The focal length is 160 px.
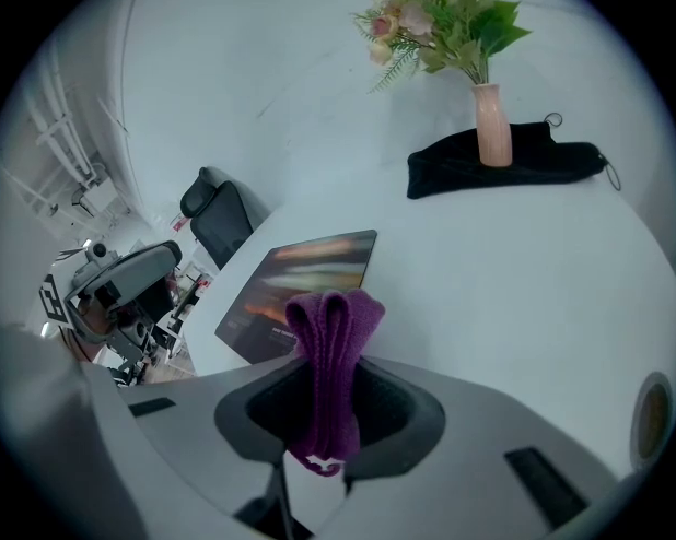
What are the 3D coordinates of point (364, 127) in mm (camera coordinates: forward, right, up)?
(341, 68, 363)

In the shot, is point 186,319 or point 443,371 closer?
point 443,371

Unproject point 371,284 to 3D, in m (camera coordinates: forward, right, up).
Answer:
(0.168, 0.034, -0.015)

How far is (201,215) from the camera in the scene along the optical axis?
78.8 cm

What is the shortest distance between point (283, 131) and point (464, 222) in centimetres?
55.2

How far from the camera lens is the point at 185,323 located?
379 millimetres

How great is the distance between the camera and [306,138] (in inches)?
16.32

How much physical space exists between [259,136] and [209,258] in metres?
1.290

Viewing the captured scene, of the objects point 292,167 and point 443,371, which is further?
point 292,167

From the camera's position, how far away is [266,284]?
0.851ft

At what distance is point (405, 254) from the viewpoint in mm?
173

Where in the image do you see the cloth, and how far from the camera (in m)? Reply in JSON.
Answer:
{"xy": [330, 341], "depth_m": 0.091}

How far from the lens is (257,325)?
203mm

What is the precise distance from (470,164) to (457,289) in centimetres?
24.2

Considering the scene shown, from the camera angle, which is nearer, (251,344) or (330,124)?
(251,344)

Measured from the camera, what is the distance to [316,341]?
89 millimetres

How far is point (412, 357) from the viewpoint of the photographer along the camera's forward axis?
0.107 meters

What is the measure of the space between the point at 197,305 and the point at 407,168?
67.4 cm
